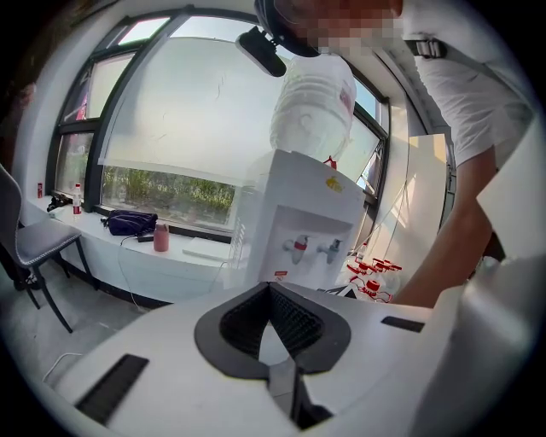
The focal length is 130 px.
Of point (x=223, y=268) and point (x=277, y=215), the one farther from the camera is point (x=223, y=268).
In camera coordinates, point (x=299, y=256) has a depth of 9.8 in.
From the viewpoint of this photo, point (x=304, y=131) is 10.6 in away.
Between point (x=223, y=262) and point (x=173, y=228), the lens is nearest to point (x=223, y=262).
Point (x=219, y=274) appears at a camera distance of 21.8 in.
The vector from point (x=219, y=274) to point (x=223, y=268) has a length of 1.4 in.
